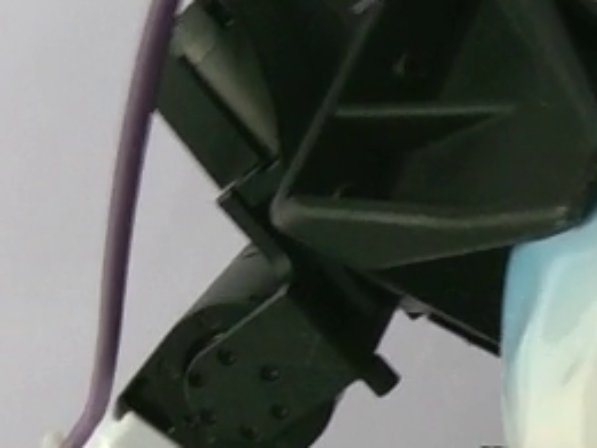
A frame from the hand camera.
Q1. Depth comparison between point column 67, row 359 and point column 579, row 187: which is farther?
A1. Point column 67, row 359.

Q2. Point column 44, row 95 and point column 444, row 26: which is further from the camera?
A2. Point column 44, row 95.

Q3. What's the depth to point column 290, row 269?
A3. 30.7 cm.

